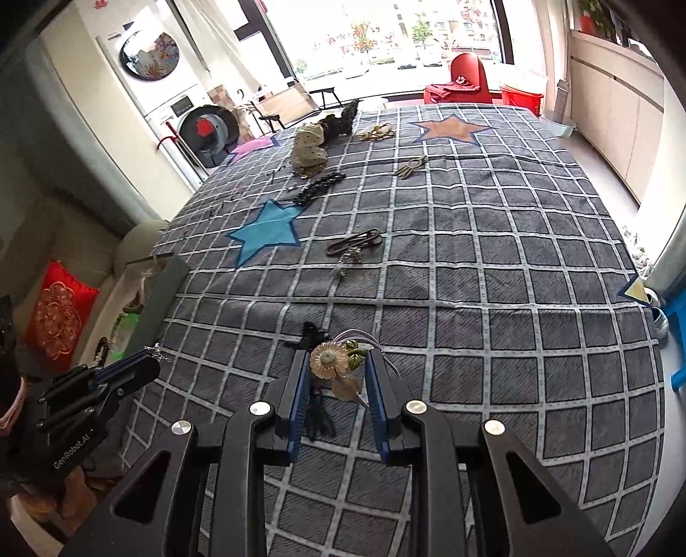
What distance is the surface at (326,261) from the camera at?
25.8cm
What distance is the surface at (475,390) from the camera at?
14.9cm
What distance is the surface at (136,316) from the camera at?
30.6cm
What distance is the surface at (242,320) from the camera at?
24.9cm
What distance is the surface at (260,387) from the camera at?
20.1cm
What distance is the surface at (254,161) from the camera at?
50.9cm
